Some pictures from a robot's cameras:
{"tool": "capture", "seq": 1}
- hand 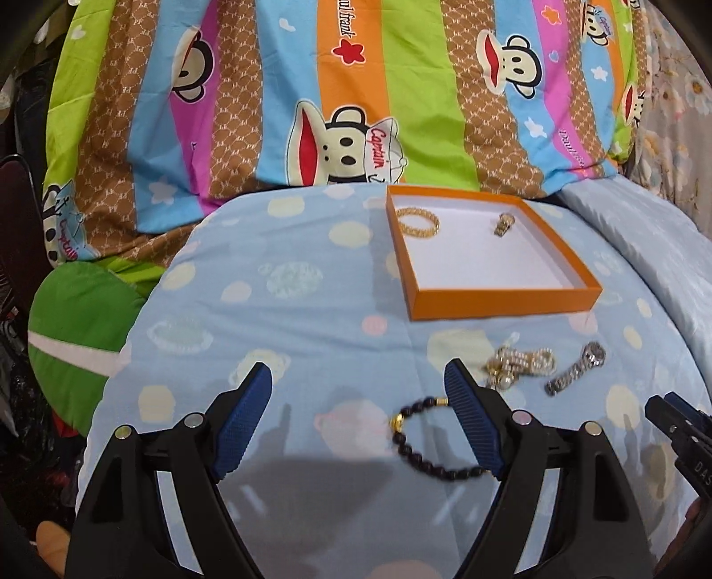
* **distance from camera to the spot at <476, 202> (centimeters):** 35.3
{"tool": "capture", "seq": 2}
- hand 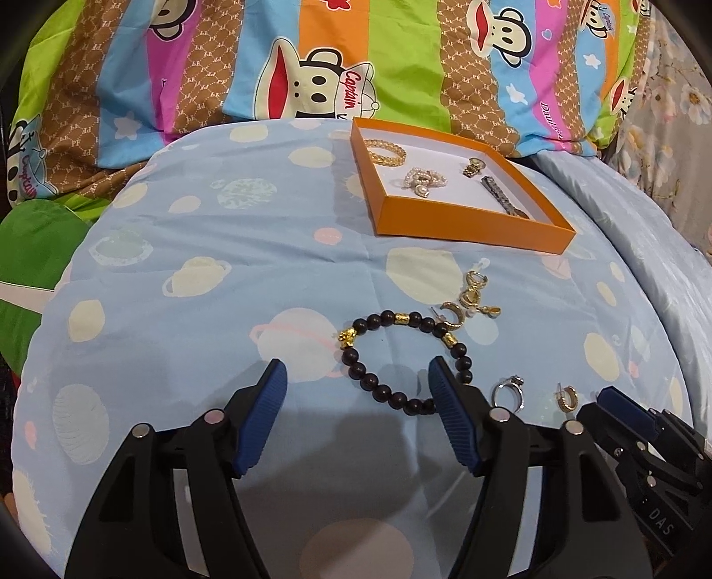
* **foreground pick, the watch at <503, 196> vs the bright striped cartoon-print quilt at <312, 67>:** watch
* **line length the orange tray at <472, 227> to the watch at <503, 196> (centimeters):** 12.7
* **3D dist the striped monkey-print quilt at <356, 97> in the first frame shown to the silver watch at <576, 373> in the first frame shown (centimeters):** 52.0
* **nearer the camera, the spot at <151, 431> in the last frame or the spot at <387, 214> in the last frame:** spot at <151, 431> in the last frame
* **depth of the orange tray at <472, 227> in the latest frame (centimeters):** 19.3
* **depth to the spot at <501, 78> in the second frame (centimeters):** 41.4
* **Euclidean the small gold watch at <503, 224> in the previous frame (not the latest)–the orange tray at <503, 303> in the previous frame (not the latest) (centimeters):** 17.0
